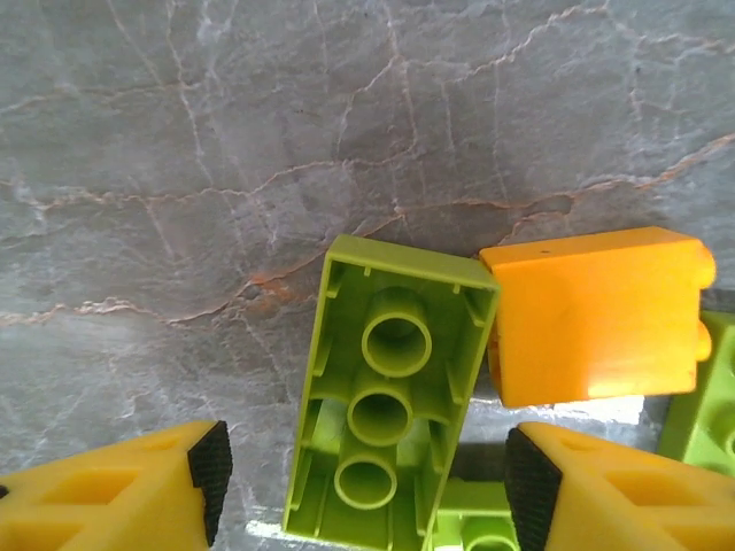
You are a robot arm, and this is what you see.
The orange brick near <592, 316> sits nine centimetres from the camera.
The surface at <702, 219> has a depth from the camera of ten centimetres.
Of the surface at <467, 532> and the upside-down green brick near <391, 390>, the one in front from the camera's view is the upside-down green brick near <391, 390>.
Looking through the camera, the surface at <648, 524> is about six centimetres away.
